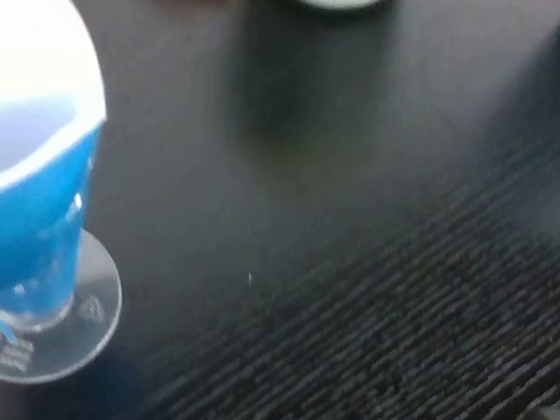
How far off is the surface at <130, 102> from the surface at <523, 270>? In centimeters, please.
14.0 cm
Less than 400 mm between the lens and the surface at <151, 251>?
yes
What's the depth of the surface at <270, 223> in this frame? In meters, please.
It's 0.287 m away.
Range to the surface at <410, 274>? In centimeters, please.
28.3 cm, roughly.
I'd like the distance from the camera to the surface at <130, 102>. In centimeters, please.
Estimated at 30.3 cm.
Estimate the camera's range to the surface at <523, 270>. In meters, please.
0.288 m or so.
